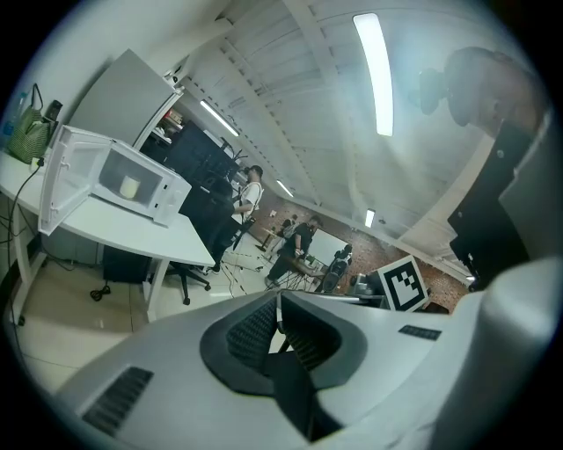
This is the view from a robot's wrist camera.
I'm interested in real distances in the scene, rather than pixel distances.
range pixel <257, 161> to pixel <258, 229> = 2.60 metres
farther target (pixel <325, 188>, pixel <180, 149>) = pixel <325, 188>
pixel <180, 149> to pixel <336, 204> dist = 4.92 metres
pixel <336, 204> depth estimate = 4.87 metres
